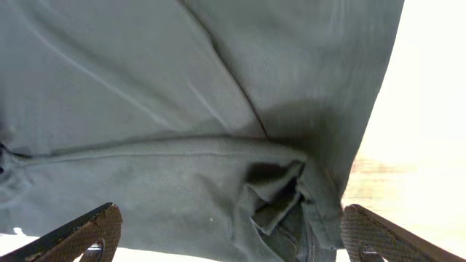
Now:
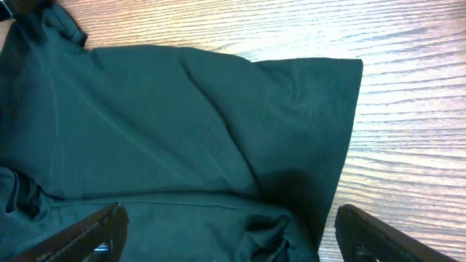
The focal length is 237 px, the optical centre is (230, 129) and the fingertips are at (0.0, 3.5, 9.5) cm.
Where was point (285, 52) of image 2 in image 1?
out of view
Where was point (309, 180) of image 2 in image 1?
[331, 112]
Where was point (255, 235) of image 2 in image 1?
[258, 187]
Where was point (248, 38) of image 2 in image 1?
out of view
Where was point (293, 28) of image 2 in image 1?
out of view
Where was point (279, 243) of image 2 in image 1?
[290, 196]
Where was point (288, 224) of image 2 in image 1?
[303, 171]
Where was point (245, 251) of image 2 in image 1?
[247, 207]
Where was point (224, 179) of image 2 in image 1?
[215, 117]
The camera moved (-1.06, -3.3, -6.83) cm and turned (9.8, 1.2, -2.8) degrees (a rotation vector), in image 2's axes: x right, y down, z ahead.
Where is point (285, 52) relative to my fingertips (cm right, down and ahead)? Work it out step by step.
Same point in image 1: out of view, so can't triangulate
Depth by eye: about 26.3 cm
Right of the camera = (x - centre x) * depth / focal length = (285 - 230) * 26.3 / 237 = 6.1 cm
Down from the camera = (y - centre y) * depth / focal length = (52 - 129) * 26.3 / 237 = -8.5 cm
From the fingertips = (right, down, depth) - fingertips = (6.1, -8.5, 26.3) - (0.0, 3.5, 9.5) = (6.1, -12.0, 16.8) cm
Between the fingers? no
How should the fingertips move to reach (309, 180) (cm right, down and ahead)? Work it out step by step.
Same point in image 1: (331, 112)
Lens distortion: small
With the camera's turn undone = (331, 112) rotated by (-9.8, -1.2, 2.8) degrees = (325, 157)
Shift in y = 157 - 180 = -23 px
Pixels from centre = 157 - 129 = 28 px
Depth = (focal length * move down - pixels from centre * move ahead) / shift = (237 * (-3.3) - 28 * (-6.83)) / (-23) = (-782.1 - (-191.24)) / (-23) = -590.86 / (-23) = 25.7 cm
Right of the camera = (x - centre x) * depth / focal length = (309 - 230) * 25.7 / 237 = 8.6 cm
Down from the camera = (y - centre y) * depth / focal length = (180 - 129) * 25.7 / 237 = 5.5 cm
From the fingertips = (right, down, depth) - fingertips = (8.6, 5.5, 25.7) - (0.0, 3.5, 9.5) = (8.6, 2.0, 16.2) cm
Between the fingers? no
